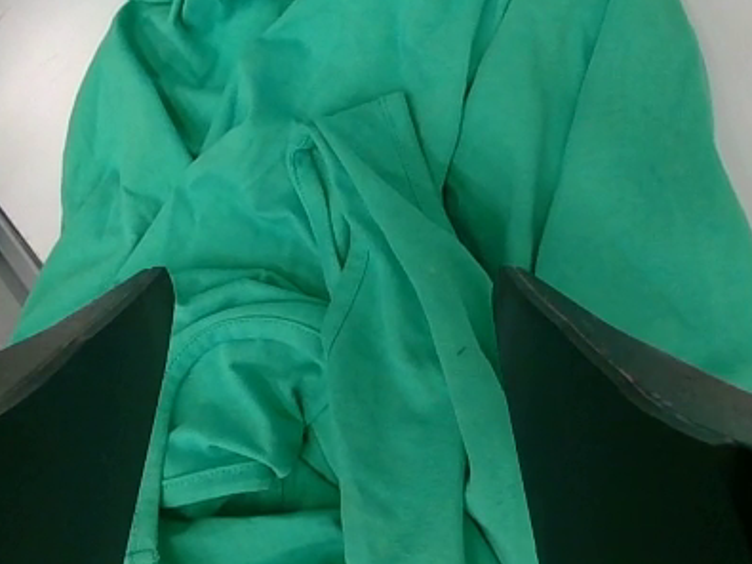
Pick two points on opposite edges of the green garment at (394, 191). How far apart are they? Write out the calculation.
Real size ≈ 29.3 cm
Edges: (25, 315), (704, 88)
Size in the image = sqrt((704 - 25)^2 + (315 - 88)^2) = 716 px
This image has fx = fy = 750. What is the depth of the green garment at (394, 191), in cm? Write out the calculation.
Distance = focal length * real size / size in the image = 750 * 29.3 / 716 = 30.7 cm
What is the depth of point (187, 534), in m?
0.277
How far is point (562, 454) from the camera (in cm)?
10.7
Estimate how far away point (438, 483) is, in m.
0.238
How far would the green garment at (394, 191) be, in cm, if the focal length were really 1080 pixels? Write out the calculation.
Distance = focal length * real size / size in the image = 1080 * 29.3 / 716 = 44.2 cm
